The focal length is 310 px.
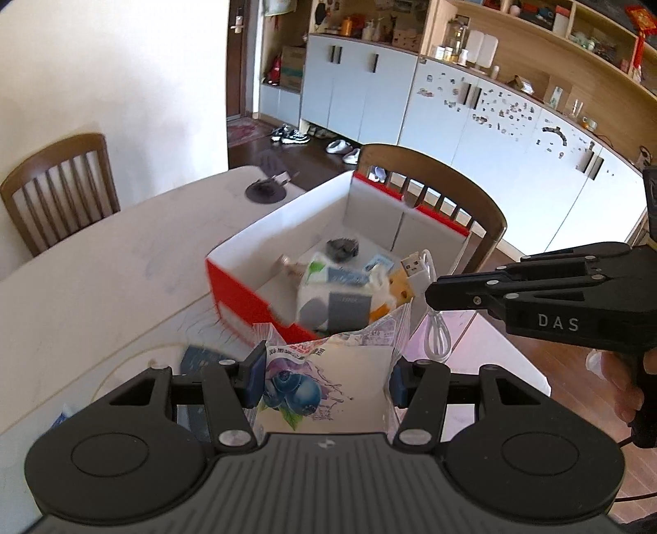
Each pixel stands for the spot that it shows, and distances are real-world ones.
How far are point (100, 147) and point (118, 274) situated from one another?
0.721 m

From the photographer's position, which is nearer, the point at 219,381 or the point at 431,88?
the point at 219,381

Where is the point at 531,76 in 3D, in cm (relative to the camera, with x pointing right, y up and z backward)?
(126.8, 123.9, -125.8)

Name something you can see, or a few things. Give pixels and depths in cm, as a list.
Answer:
- open red box (254, 304): 28.4 cm
- white milk carton (328, 296): 31.6 cm
- snack bag (328, 370): 12.8 cm
- worktop (102, 255): 42.1 cm

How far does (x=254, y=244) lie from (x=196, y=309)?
0.122 metres

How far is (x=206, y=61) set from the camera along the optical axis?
921mm

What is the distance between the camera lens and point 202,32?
32.08 inches

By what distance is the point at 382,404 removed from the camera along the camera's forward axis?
12.4 centimetres

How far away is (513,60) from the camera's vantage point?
1.279 m

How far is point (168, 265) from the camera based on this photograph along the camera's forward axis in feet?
1.399

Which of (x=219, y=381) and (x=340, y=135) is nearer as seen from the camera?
(x=219, y=381)

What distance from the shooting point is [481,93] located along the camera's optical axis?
1.365m

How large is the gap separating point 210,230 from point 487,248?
608 mm

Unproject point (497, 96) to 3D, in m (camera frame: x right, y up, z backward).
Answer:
(0.973, 1.027, -1.310)

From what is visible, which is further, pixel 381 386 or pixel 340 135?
pixel 340 135

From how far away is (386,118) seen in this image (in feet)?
6.218

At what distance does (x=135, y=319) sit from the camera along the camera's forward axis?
0.354 meters

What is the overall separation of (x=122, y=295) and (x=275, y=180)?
1.061ft
